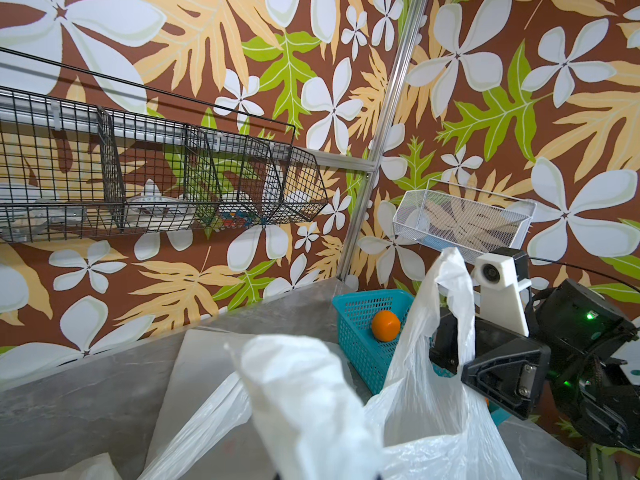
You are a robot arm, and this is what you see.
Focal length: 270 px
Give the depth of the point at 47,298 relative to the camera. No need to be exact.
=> About 43 cm.
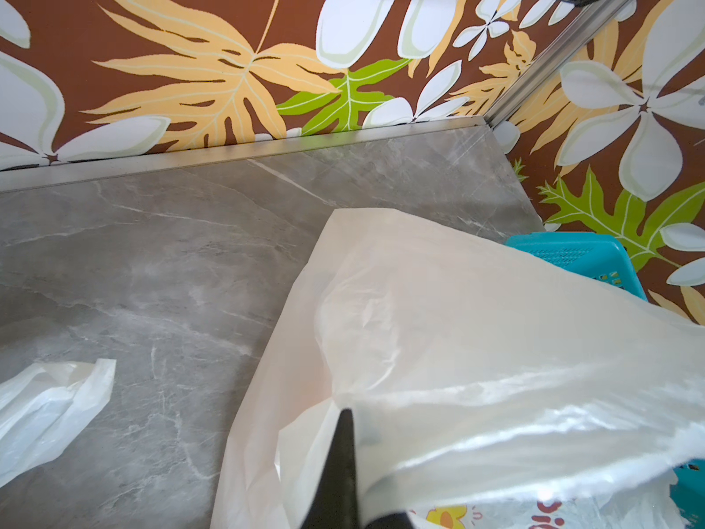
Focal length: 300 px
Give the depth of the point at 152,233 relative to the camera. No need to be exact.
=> About 31 cm.
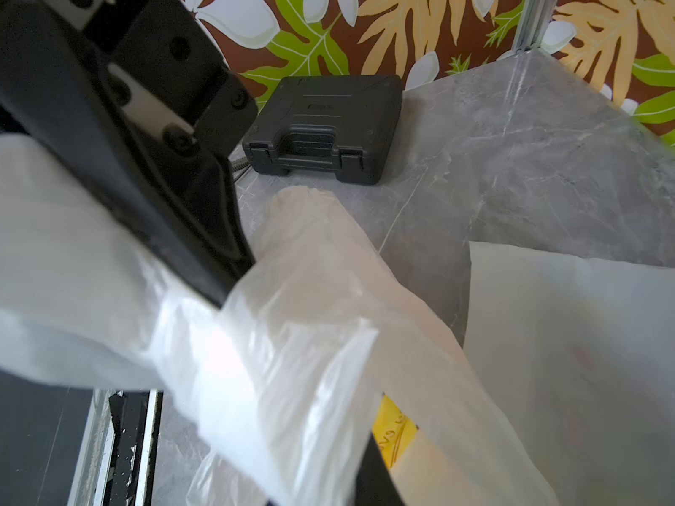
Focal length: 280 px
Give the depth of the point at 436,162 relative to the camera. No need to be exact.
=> About 45 cm.
